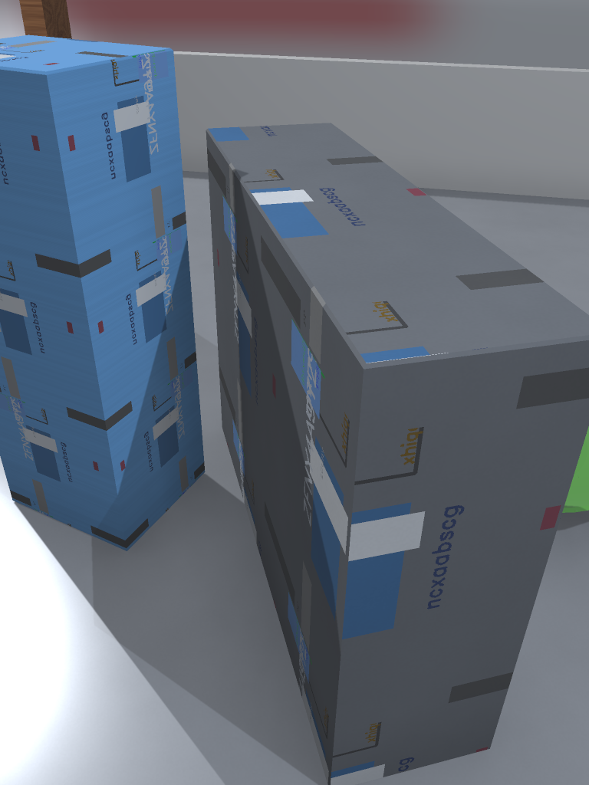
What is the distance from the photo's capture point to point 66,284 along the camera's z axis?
24.9 centimetres

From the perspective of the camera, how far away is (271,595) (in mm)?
298

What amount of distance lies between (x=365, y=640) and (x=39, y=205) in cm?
17.5

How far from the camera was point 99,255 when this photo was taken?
0.249 m

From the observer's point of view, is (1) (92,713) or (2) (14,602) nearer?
(1) (92,713)

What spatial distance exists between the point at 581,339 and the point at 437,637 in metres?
0.096

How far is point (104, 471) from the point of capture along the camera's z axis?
295mm

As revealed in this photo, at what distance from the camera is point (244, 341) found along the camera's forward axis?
0.923 ft

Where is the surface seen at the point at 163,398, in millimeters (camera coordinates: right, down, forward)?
(-59, 3, 311)

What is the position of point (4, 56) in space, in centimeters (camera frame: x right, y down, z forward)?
(-9.7, -11.3, 23.2)

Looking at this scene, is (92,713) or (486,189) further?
(486,189)

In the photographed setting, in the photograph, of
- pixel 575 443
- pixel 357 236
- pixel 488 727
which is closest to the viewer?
pixel 575 443

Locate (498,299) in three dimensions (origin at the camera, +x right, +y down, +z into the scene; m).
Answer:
(0.049, -0.022, 0.165)

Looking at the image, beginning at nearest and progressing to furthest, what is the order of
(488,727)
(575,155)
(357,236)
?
(357,236) < (488,727) < (575,155)

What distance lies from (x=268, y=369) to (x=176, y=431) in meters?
0.106

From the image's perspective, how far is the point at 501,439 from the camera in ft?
0.527

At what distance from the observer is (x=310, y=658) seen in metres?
0.232

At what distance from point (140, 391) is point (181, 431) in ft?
0.146

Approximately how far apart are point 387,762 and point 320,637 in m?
0.055

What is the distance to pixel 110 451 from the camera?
287 millimetres

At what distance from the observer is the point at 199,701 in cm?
25.7

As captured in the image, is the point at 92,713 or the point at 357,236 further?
the point at 92,713

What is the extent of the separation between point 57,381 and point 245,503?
0.371 ft
